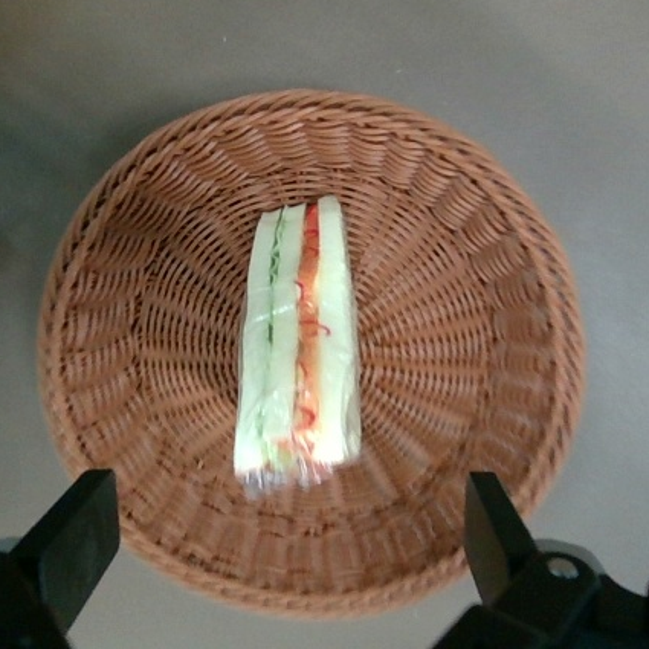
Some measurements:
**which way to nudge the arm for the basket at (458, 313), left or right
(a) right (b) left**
(a)

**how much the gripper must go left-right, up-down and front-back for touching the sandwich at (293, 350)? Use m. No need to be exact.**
0.01 m left, 0.00 m up and 0.12 m forward

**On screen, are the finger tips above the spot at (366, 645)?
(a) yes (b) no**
(a)

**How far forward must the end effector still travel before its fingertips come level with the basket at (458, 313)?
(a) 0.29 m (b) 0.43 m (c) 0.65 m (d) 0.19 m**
(d)

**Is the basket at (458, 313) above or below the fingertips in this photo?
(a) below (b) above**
(b)

